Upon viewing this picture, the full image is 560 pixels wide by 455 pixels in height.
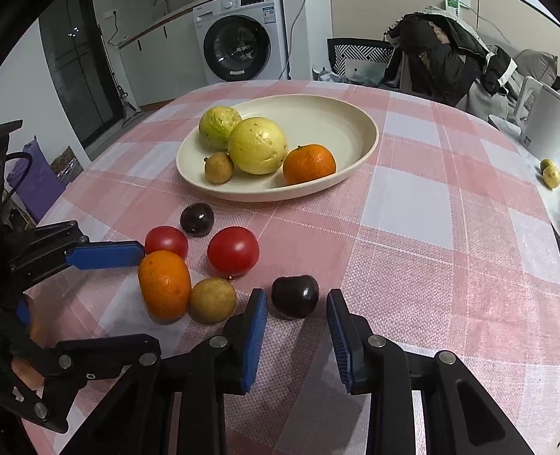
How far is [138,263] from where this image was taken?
0.146 metres

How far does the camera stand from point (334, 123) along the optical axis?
232 mm

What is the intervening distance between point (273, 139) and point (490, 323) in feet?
0.619

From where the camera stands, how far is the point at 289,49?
1252 millimetres

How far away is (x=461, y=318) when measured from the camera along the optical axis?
0.314 feet

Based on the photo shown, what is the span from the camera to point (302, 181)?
156mm

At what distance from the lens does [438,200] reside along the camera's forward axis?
15.2 cm

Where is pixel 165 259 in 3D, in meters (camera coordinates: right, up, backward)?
(-0.064, -0.017, -0.120)

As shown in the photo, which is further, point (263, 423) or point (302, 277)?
point (302, 277)

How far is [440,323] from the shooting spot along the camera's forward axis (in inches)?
3.83

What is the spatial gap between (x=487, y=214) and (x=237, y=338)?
19.9 cm

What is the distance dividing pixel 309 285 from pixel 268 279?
2.8 cm

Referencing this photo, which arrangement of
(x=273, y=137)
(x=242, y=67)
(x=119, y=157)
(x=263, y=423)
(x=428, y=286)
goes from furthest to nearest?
1. (x=242, y=67)
2. (x=119, y=157)
3. (x=273, y=137)
4. (x=428, y=286)
5. (x=263, y=423)

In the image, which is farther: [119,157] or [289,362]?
[119,157]

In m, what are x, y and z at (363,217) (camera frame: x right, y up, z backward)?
(0.056, 0.007, -0.151)

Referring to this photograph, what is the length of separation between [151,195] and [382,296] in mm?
215

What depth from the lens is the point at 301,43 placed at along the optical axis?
3.936 feet
